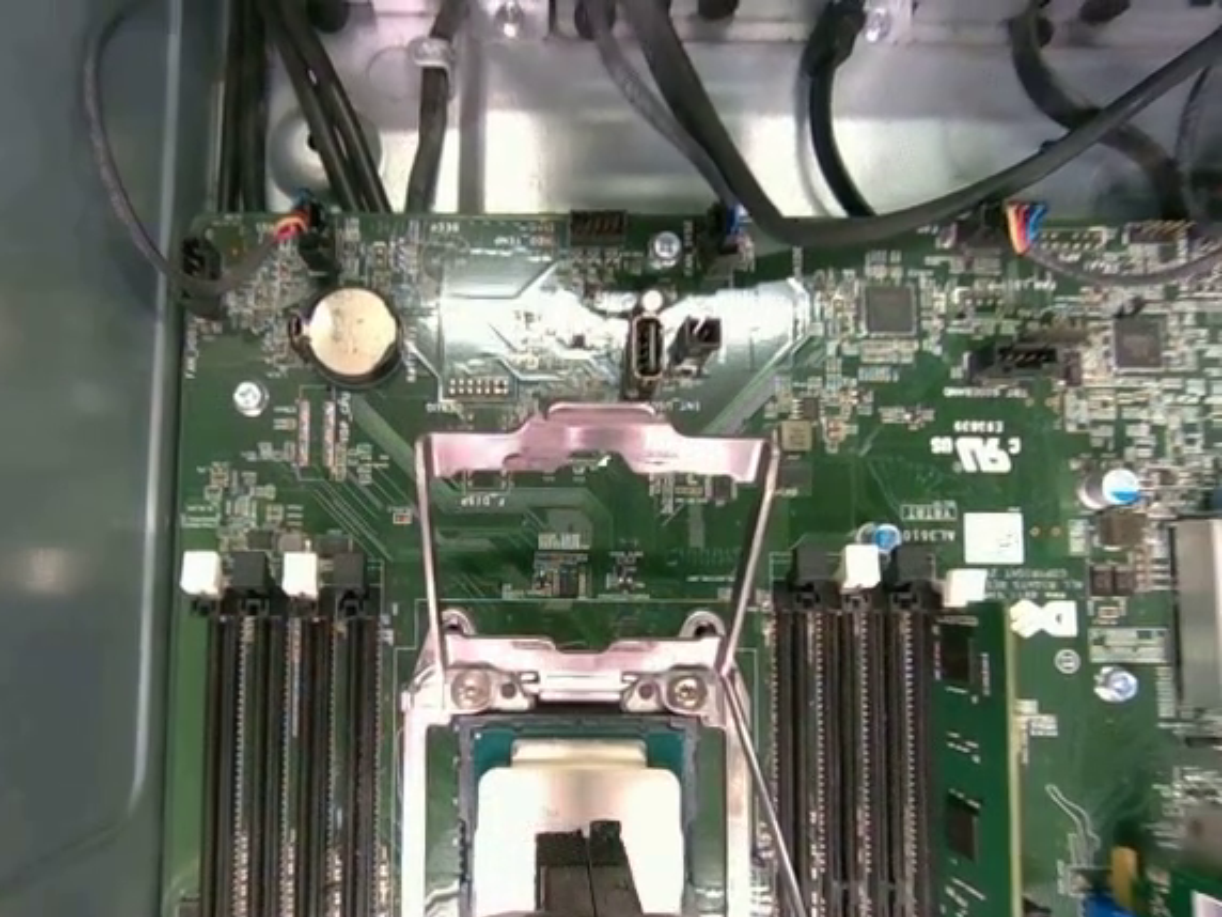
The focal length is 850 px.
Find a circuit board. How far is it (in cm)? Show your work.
Position in the image: (988, 432)
Edge pixels: (176, 616), (1174, 618)
Size in pixels = sqrt((1174 - 176)^2 + (618 - 616)^2) = 998 px
Actual size: about 22.3 cm
Depth = focal length * actual size / size in pixels = 850 * 22.3 / 998 = 19.0 cm
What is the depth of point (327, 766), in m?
0.183
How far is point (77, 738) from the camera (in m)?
0.154
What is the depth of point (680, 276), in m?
0.195
